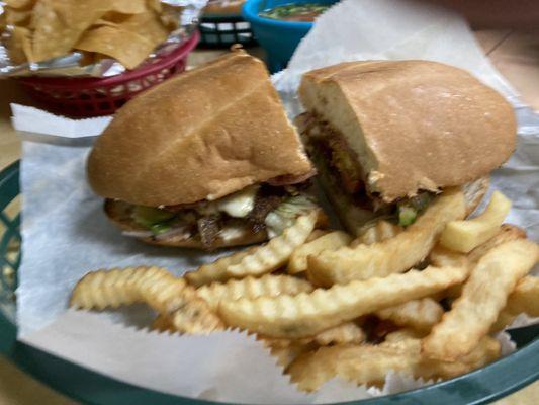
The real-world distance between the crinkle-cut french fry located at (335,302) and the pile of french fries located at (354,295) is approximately 0.009 m.
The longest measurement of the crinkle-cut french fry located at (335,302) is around 0.104 m.
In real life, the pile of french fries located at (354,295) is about 0.206 m long.
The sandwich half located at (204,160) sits 0.433 m from the camera.
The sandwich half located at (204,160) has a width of 0.089 m.
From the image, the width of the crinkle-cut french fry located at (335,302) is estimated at 0.016 m.
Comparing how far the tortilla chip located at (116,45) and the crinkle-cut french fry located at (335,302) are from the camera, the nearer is the crinkle-cut french fry.
